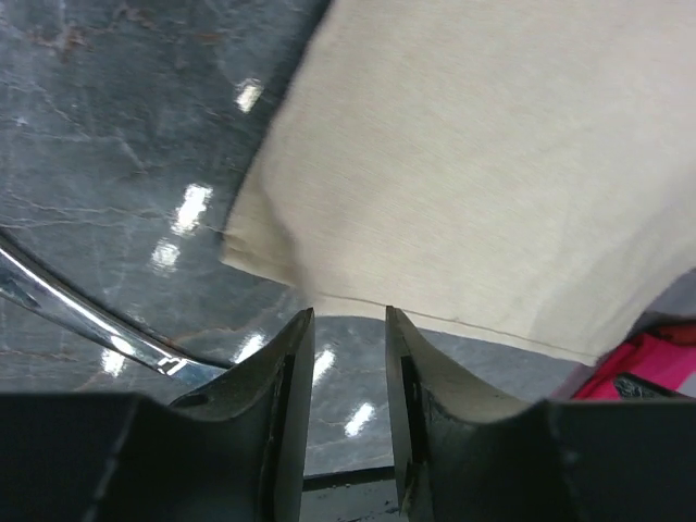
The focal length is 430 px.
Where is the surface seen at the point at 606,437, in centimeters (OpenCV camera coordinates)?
(1.9, 1.3, 3.1)

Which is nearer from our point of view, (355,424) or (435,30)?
(435,30)

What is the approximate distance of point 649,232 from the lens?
0.37 m

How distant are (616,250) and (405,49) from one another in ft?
0.96

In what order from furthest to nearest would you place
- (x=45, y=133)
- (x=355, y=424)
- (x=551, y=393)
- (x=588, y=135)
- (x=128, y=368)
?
(x=551, y=393), (x=355, y=424), (x=588, y=135), (x=128, y=368), (x=45, y=133)

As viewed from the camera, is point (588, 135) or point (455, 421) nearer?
point (455, 421)

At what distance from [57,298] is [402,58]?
0.16 metres

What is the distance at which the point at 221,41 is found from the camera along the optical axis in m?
0.14

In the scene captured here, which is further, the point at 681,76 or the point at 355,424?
the point at 355,424

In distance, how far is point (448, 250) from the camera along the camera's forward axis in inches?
10.03

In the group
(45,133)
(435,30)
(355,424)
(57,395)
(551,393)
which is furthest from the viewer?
(551,393)

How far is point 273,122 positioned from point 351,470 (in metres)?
0.33

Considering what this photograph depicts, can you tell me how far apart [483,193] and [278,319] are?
0.433 ft

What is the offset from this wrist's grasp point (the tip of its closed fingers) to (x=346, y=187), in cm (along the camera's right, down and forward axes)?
(-0.2, -5.3, 4.4)

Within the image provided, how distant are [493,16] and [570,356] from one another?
400 millimetres

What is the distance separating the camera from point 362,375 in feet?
0.97

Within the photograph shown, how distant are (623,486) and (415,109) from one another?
0.578 feet

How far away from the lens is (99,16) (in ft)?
0.39

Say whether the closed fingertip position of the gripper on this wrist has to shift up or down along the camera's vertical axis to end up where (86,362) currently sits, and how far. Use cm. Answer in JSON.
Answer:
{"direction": "down", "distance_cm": 2.5}

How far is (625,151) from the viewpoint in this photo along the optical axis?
0.915 ft

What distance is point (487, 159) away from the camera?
224 mm

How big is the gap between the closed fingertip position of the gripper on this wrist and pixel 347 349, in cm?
12.4

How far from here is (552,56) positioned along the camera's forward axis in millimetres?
202

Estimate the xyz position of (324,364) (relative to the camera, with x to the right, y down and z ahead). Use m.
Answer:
(-0.018, 0.064, 0.266)

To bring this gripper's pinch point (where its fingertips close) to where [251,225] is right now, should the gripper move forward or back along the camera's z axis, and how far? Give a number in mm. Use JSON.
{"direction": "forward", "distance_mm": 33}

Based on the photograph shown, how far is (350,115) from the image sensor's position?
0.17 meters

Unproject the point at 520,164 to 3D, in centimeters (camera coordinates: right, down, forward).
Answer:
(9.3, -5.5, 23.8)
